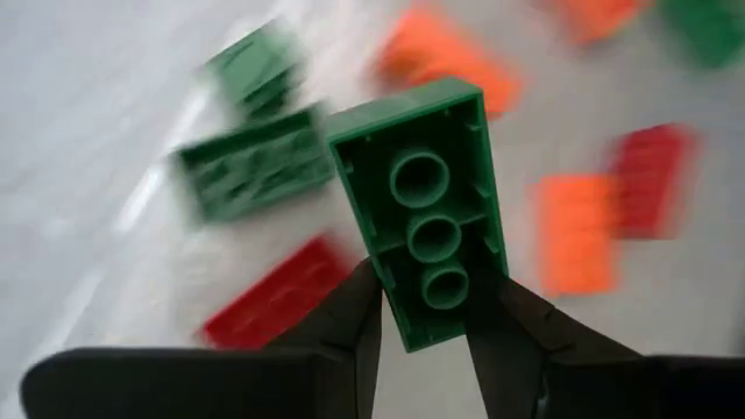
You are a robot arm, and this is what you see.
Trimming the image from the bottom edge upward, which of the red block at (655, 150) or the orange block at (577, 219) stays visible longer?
the red block
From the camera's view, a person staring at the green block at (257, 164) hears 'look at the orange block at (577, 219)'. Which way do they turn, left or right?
right
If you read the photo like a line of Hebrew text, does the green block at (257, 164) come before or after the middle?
after
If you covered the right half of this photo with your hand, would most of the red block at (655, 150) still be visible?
no
